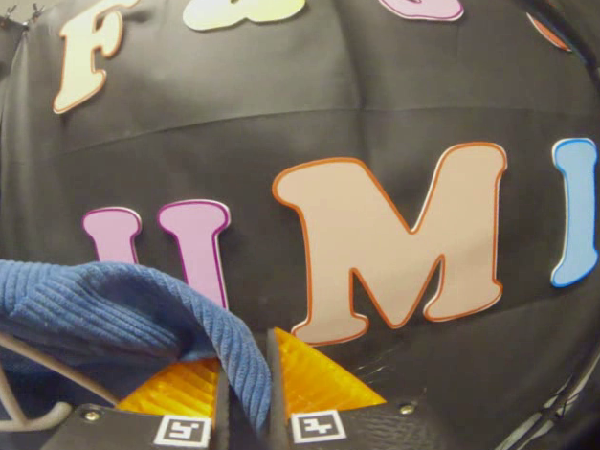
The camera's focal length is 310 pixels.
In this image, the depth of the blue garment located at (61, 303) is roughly 0.087 metres.
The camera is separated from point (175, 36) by 0.436 metres.
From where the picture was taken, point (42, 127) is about 0.451 metres away.
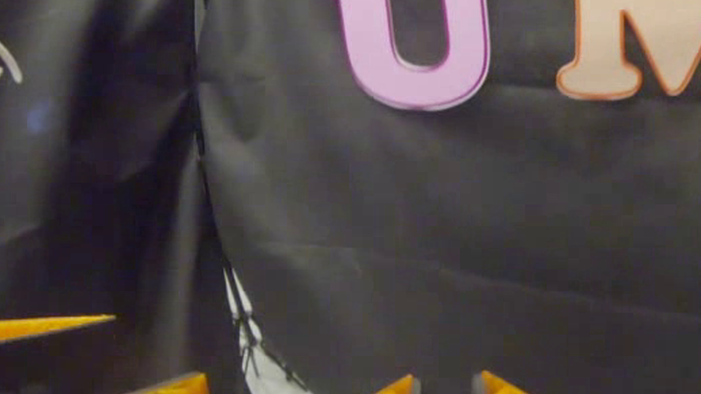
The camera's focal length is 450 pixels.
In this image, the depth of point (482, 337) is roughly 0.680 metres.
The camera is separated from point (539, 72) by 0.507 metres.
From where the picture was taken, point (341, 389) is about 0.907 metres away.
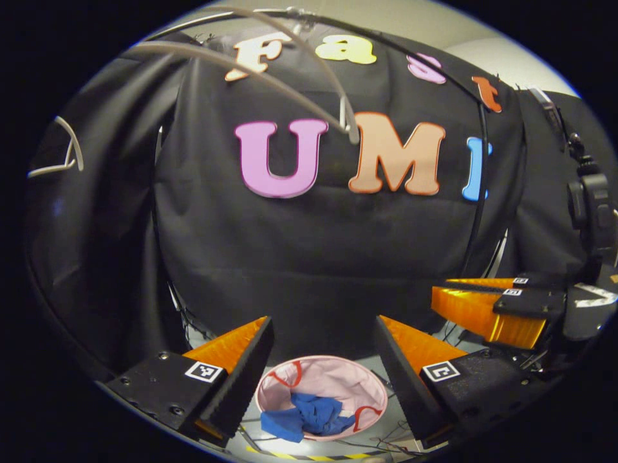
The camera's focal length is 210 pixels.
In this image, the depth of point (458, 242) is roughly 0.630 metres.
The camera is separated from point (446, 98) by 0.469 metres.
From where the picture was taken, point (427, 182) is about 0.550 metres away.
